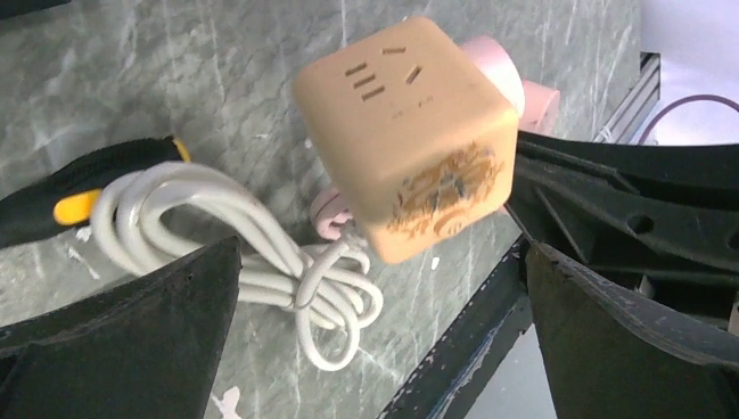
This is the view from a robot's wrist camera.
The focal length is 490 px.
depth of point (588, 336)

Roughly 97 mm.

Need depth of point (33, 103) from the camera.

Roughly 179 mm.

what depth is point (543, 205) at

Roughly 221 mm.

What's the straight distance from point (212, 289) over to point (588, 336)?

Roughly 92 mm.

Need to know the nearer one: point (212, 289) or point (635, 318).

Point (635, 318).

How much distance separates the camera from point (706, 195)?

Roughly 177 mm.

